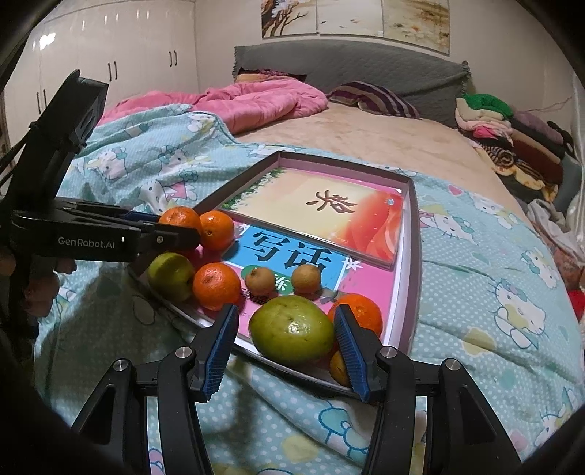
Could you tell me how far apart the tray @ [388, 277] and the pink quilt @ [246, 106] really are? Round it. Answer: about 66 cm
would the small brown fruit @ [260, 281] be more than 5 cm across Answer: no
